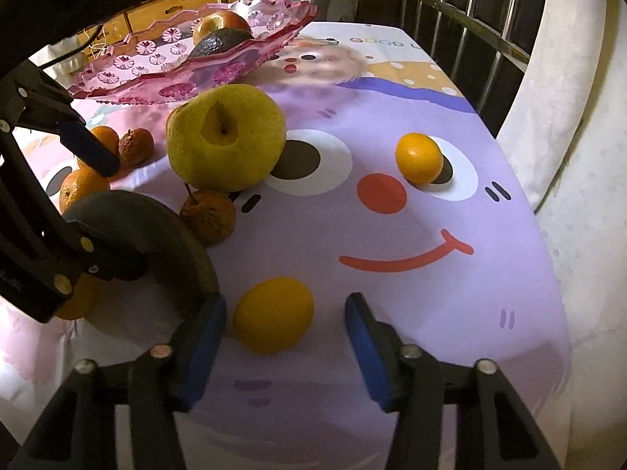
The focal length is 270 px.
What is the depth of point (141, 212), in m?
0.123
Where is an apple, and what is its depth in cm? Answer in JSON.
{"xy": [218, 19], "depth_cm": 24.0}
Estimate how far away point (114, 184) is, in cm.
19.2
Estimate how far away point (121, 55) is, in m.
0.258
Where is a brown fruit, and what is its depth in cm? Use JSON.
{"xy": [208, 212], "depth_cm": 13.8}
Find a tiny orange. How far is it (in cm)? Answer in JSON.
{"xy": [418, 156], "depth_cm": 14.9}
